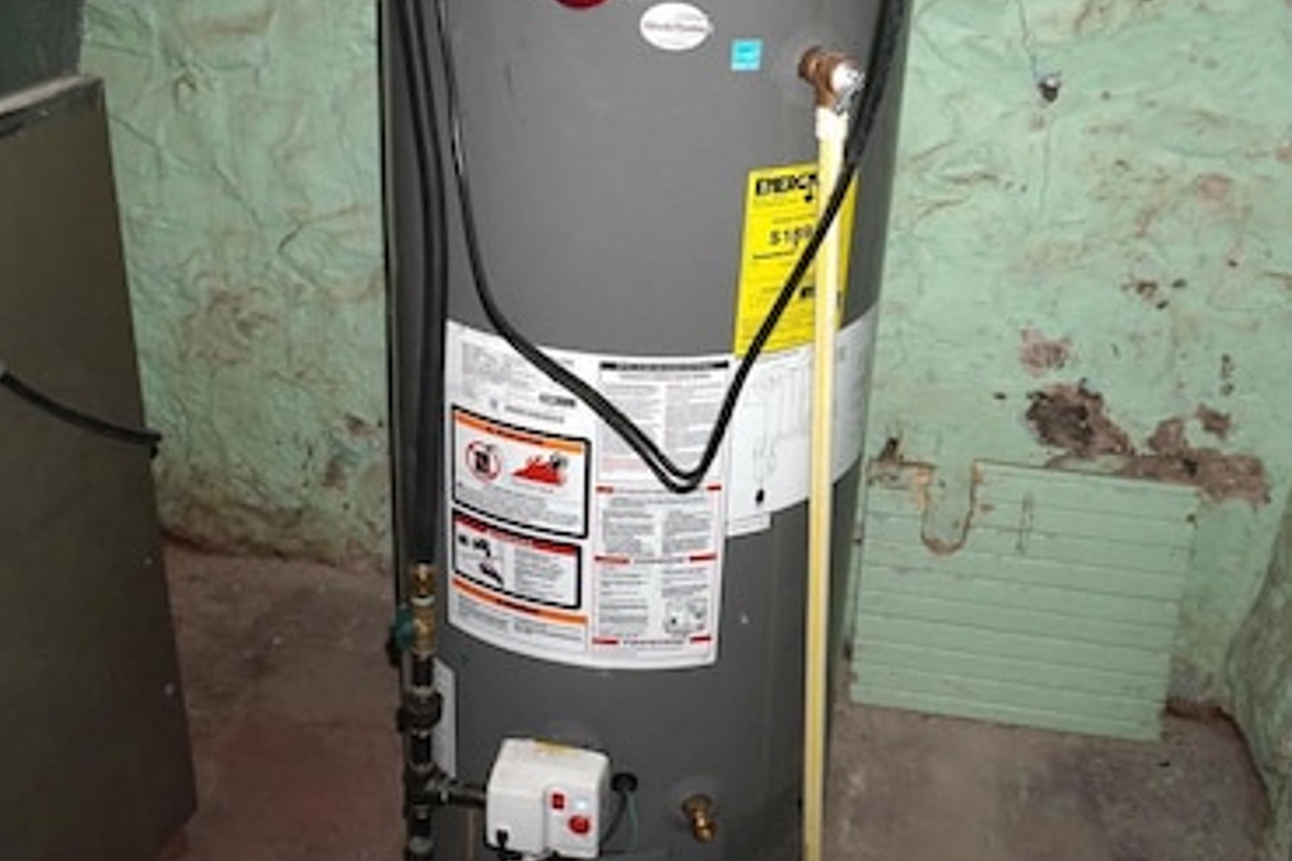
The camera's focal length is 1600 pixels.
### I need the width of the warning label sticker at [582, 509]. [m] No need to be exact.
0.3 m

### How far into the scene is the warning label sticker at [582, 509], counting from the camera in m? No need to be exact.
1.8 m

